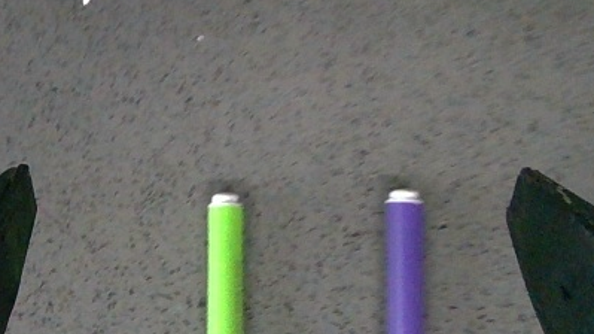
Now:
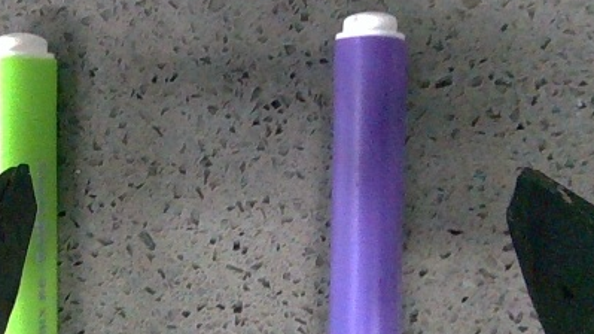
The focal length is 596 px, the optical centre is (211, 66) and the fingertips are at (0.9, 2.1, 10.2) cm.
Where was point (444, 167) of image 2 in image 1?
[445, 272]
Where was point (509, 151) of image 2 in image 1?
[480, 264]
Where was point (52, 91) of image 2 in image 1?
[241, 224]
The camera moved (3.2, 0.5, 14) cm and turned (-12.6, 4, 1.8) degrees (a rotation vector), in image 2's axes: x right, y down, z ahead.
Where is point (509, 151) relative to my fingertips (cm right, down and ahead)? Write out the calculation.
In image 1: (480, 264)
Lens distortion: small
With the camera's turn undone = (480, 264) rotated by (12.6, -4, -1.8) degrees = (424, 116)
Parallax in x = 424 − 509 = -85 px
Pixels from centre = 424 − 211 = 213 px
Depth = (focal length × move right − pixels from centre × move ahead) / parallax = (596 × 3.2 − 213 × 14) / (-85) = (1907.2 − 2982) / (-85) = -1074.8 / (-85) = 12.6 cm
Right of the camera = (x − centre x) × depth / focal length = (509 − 211) × 12.6 / 596 = 6.3 cm
Down from the camera = (y − centre y) × depth / focal length = (151 − 66) × 12.6 / 596 = 1.8 cm
From the fingertips = (right, down, depth) − fingertips = (6.3, 1.8, 12.6) − (0.9, 2.1, 10.2) = (5.4, -0.3, 2.4) cm
Between the fingers? no
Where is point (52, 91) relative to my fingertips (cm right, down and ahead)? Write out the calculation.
In image 1: (241, 224)
Lens distortion: small
With the camera's turn undone = (241, 224) rotated by (12.6, -4, -1.8) degrees = (202, 89)
Parallax in x = 202 − 52 = 150 px
Pixels from centre = 202 − 211 = -9 px
Depth = (focal length × move right − pixels from centre × move ahead) / parallax = (596 × 3.2 − (-9) × 14) / 150 = (1907.2 − (-126)) / 150 = 2033.2 / 150 = 13.6 cm
Right of the camera = (x − centre x) × depth / focal length = (52 − 211) × 13.6 / 596 = -3.6 cm
Down from the camera = (y − centre y) × depth / focal length = (91 − 66) × 13.6 / 596 = 0.6 cm
From the fingertips = (right, down, depth) − fingertips = (-3.6, 0.6, 13.6) − (0.9, 2.1, 10.2) = (-4.5, -1.5, 3.4) cm
Between the fingers? no
